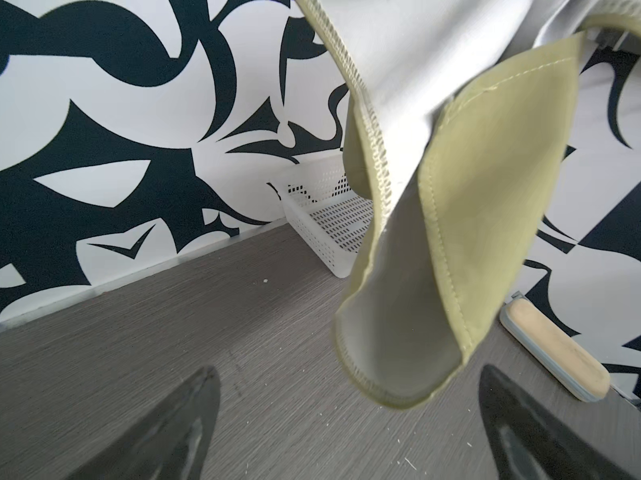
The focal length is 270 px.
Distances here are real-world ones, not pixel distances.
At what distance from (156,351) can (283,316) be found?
0.175 metres

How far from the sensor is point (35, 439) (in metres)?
0.320

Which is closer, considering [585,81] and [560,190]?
[585,81]

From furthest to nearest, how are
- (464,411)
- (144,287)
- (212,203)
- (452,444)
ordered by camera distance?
(212,203)
(144,287)
(464,411)
(452,444)

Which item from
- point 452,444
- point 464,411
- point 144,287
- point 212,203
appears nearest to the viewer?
point 452,444

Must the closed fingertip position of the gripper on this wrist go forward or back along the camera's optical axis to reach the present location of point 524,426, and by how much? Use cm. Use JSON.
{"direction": "back", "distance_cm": 2.7}

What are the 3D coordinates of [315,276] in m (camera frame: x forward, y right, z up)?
(0.524, -0.006, -0.064)

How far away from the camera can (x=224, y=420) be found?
34.9 centimetres

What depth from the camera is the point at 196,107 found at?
409 millimetres

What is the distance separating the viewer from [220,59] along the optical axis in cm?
38.9

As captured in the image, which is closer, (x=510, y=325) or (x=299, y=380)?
(x=299, y=380)

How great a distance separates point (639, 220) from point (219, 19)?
710 millimetres

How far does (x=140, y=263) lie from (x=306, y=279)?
28.7 cm

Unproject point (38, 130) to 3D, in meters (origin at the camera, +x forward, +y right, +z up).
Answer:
(0.328, -0.315, 0.115)

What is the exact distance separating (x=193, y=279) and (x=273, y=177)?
0.236 m

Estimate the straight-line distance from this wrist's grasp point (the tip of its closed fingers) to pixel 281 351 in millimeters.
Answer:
345

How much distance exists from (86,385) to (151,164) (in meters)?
0.278

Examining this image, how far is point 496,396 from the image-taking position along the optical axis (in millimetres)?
81

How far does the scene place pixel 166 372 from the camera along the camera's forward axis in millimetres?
378

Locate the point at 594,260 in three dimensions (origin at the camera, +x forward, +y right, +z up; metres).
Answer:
(0.462, 0.515, -0.037)

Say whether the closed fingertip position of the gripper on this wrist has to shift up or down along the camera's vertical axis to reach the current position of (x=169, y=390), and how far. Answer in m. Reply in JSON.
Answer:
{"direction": "down", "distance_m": 0.130}

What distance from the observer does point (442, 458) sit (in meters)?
0.349

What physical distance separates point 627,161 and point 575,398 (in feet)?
1.243

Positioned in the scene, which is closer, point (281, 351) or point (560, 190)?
point (281, 351)

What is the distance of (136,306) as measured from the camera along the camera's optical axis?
434 millimetres

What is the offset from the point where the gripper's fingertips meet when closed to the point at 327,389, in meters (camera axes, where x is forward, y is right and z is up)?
(0.292, 0.004, -0.150)

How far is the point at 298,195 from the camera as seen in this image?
63.2 cm
